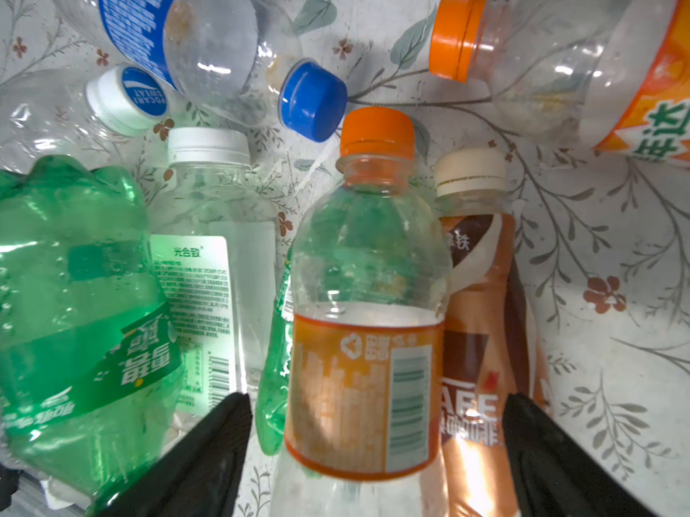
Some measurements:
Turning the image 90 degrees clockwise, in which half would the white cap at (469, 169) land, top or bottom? bottom
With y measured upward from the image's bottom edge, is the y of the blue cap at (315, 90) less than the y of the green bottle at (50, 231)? no
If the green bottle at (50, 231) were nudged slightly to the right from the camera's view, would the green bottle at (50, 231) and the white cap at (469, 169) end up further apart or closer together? closer together
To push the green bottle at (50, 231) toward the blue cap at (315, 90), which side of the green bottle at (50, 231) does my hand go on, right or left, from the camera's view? left
